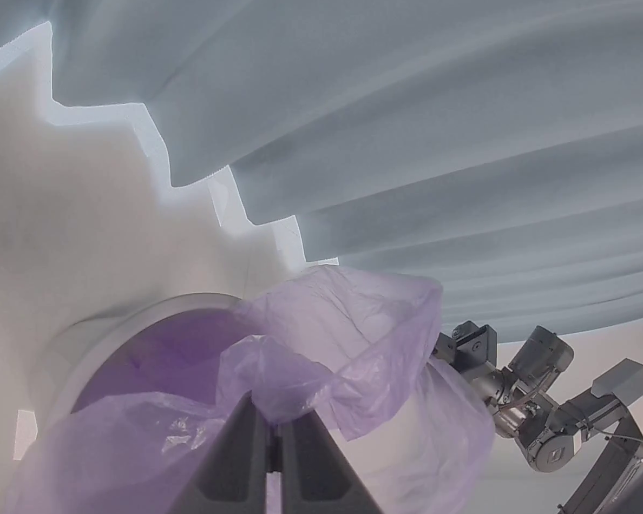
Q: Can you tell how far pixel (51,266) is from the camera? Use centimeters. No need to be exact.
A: 24 cm
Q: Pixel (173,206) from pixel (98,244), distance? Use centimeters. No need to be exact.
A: 15 cm
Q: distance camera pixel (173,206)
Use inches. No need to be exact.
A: 17 in
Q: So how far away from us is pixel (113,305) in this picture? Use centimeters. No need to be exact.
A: 31 cm
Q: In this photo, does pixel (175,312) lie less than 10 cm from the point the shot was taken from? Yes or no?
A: no
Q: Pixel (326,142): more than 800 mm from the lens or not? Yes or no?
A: no
